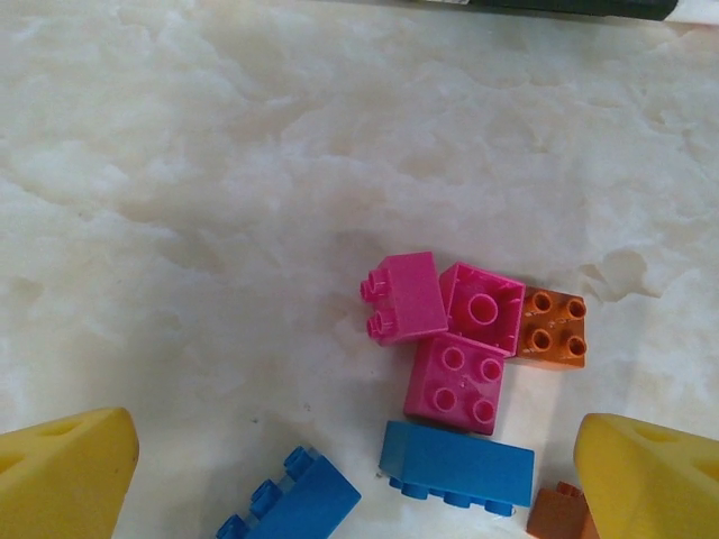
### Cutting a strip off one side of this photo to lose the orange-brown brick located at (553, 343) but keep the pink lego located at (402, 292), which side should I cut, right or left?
Right

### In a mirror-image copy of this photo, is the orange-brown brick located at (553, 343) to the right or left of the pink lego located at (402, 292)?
Left

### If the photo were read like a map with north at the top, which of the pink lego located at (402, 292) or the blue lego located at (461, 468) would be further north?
The pink lego

